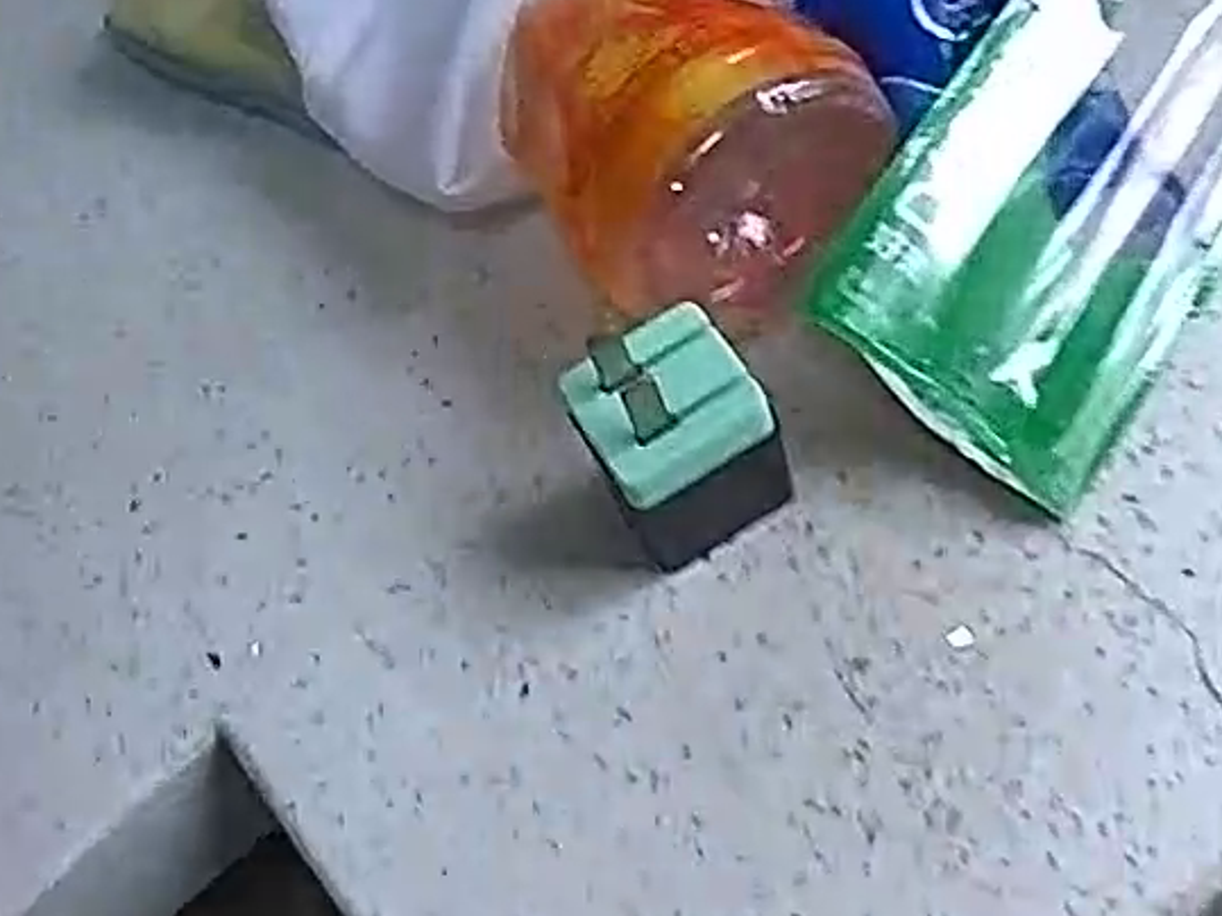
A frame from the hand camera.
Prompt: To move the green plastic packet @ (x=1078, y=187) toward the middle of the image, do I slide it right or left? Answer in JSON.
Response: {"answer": "left"}

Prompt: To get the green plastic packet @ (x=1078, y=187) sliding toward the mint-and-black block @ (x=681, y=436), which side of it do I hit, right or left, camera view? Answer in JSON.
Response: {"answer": "right"}

